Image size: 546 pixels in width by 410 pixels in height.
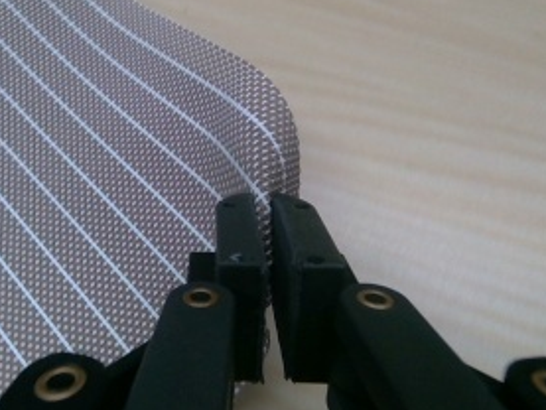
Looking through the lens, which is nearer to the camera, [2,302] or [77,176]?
[2,302]

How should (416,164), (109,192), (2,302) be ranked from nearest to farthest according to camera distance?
1. (2,302)
2. (109,192)
3. (416,164)

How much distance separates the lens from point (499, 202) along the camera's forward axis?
165 millimetres

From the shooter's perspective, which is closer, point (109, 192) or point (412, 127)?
point (109, 192)

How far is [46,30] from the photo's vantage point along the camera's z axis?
0.18 metres

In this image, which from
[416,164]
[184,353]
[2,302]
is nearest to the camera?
[184,353]

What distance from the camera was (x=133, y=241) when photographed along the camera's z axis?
135 millimetres

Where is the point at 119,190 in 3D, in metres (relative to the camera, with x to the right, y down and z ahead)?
(-0.056, -0.005, 0.149)

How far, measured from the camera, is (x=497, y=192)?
0.17 meters

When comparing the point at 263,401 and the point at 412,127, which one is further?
the point at 412,127

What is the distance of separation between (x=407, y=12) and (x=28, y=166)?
7.19 inches

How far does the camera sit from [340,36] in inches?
7.88

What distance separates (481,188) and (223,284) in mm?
127

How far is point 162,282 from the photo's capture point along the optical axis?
125mm

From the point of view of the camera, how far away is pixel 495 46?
202mm

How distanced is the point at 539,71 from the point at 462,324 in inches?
4.71

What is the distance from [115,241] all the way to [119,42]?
9.7 cm

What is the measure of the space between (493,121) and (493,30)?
0.175 feet

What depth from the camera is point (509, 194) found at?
6.57 inches

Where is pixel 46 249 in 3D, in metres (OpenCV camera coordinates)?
(-0.073, 0.014, 0.131)

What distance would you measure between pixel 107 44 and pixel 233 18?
0.06 metres

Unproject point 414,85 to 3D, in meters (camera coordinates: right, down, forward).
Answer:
(0.059, -0.051, 0.189)

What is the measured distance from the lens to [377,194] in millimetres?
163
